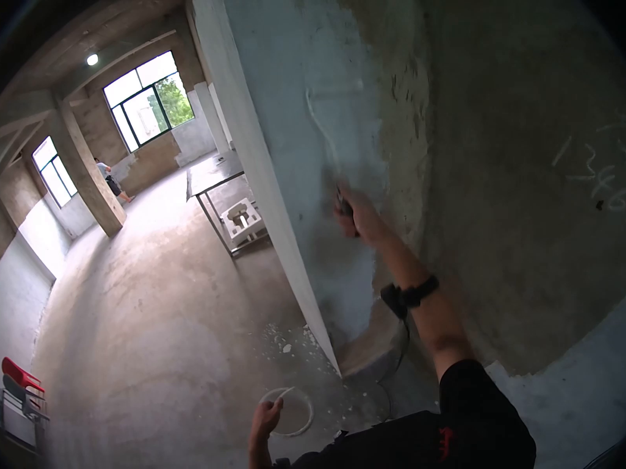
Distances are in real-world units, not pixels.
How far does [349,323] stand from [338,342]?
155mm

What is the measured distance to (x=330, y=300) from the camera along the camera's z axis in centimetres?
71.7

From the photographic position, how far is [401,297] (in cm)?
41.5

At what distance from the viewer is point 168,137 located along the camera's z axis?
17.099 feet

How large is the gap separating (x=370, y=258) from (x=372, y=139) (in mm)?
347

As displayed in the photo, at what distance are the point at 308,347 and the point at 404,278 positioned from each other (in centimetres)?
144.4

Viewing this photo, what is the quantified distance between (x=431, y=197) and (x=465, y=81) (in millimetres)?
379

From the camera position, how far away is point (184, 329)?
1.848 meters

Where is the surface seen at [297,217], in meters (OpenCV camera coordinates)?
(-0.032, -0.035, 0.495)

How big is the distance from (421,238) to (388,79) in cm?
56.8

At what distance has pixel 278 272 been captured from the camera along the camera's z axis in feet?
7.033

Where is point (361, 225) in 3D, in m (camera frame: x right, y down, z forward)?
(0.081, -0.016, 0.402)

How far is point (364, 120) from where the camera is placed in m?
0.445

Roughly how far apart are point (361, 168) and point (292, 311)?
162.1 cm

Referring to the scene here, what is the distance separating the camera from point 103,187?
3339 millimetres

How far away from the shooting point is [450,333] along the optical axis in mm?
339

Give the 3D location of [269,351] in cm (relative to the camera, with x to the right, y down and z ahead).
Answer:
(-32.6, 88.7, 164.8)

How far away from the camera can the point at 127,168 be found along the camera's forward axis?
5.029m
